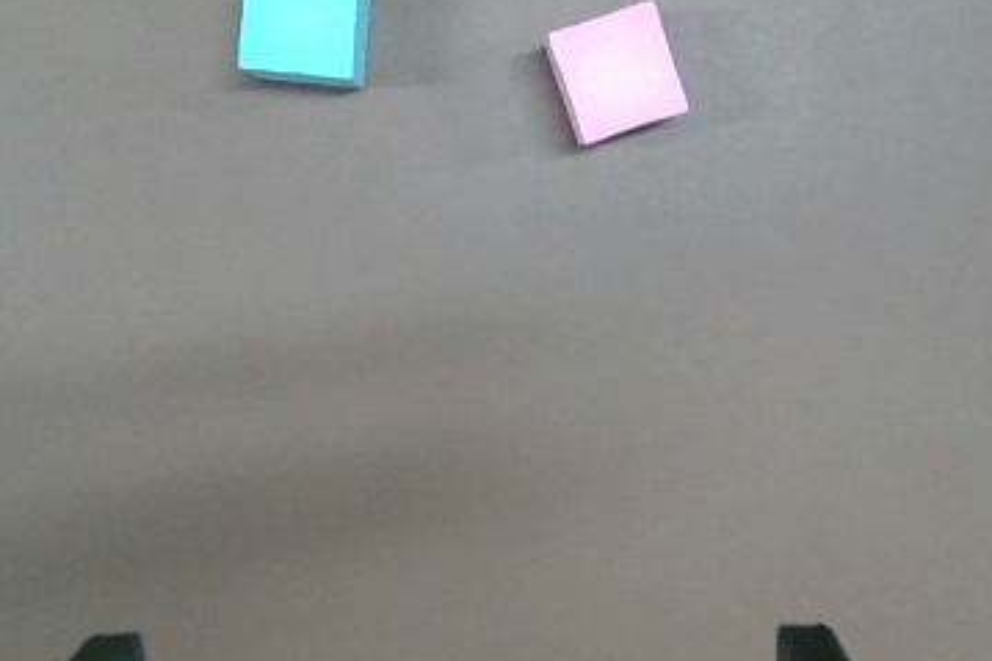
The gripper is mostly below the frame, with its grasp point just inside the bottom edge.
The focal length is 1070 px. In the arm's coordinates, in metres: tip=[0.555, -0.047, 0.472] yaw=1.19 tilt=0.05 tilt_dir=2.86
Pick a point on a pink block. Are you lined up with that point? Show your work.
Pink block: at (614, 62)
Spot straight below the gripper: (515, 298)
Error right in the picture ≈ 0.055 m
Error up in the picture ≈ 0.133 m
Picture right, in the arm's axes = (cos(yaw), sin(yaw)) = (cos(1.19), sin(1.19)) = (0.372, 0.928)
Picture up, in the arm's axes = (-sin(yaw), cos(yaw)) = (-0.928, 0.372)
Move = error right · picture right + error up · picture up = 0.055 · (0.372, 0.928) + 0.133 · (-0.928, 0.372) = (-0.103, 0.101) m
Target = tip + move = (0.555, -0.047) + (-0.103, 0.101) = (0.452, 0.054) m
Length of the move = √((-0.103)² + 0.101²) = 0.144 m
Lined up (within 0.02 m)? 0.144 ≥ 0.02, so no
